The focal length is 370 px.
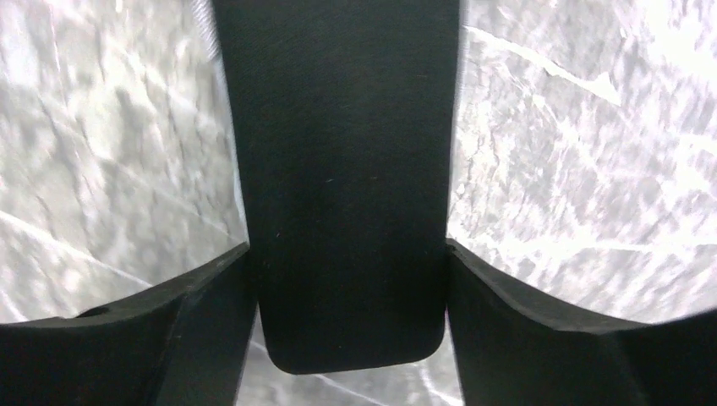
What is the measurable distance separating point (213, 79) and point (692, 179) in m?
0.28

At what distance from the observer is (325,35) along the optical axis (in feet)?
0.34

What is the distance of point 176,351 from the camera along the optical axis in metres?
0.08

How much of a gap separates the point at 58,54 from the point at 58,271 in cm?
8.4

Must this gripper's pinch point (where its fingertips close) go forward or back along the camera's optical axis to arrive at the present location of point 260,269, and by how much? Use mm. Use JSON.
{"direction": "back", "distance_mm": 26}

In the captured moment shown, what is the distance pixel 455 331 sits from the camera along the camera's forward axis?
12.4 centimetres

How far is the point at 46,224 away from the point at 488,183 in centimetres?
19.3

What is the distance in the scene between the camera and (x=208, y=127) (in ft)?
0.48

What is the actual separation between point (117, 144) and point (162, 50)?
0.04 m

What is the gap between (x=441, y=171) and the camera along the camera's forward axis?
12.1 centimetres

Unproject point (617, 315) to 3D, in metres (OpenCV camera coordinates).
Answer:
(0.173, 0.078, 0.248)

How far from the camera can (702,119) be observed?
8.34 inches

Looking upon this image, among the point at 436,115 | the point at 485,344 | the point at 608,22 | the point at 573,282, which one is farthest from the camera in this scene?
the point at 573,282

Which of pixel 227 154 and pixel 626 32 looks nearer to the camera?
pixel 227 154

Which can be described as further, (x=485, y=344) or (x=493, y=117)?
(x=493, y=117)

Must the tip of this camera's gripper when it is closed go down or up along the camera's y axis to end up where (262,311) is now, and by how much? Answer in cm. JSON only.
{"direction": "down", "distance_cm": 2.0}

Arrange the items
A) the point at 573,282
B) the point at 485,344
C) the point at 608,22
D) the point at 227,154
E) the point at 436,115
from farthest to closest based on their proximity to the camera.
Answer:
the point at 573,282 → the point at 608,22 → the point at 227,154 → the point at 436,115 → the point at 485,344

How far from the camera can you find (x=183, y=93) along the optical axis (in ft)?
0.46

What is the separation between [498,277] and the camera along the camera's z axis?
0.327 ft

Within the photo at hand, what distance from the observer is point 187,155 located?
5.76 inches

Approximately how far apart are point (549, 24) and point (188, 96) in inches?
6.34

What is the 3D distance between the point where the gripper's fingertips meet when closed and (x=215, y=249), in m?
0.06

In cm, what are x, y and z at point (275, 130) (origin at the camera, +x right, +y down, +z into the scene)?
(-2.7, -2.1, 10.9)

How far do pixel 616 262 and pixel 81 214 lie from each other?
28.9 centimetres

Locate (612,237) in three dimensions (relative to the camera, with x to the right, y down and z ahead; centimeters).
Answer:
(15.2, 2.2, 22.3)

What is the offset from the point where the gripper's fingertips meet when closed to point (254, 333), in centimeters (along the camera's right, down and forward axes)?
(-4.9, 4.6, 3.1)
